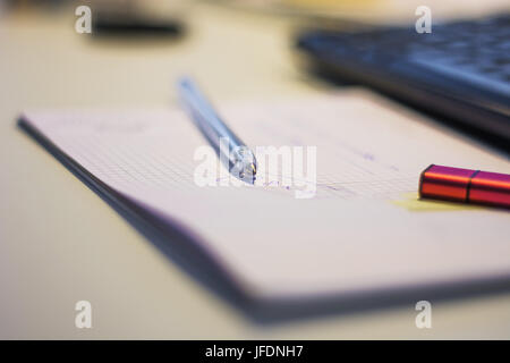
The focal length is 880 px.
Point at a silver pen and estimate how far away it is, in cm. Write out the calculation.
Location: (218, 133)
Endpoints: (179, 79), (254, 180)
Apparent size = √((254 - 179)² + (180 - 79)²) = 126 px
True size ≈ 6.5 cm
Depth = focal length · true size / apparent size = 880 · 6.5 / 126 = 45.4 cm
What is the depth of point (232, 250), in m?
0.333
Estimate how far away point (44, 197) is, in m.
0.408
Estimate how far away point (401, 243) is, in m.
0.347
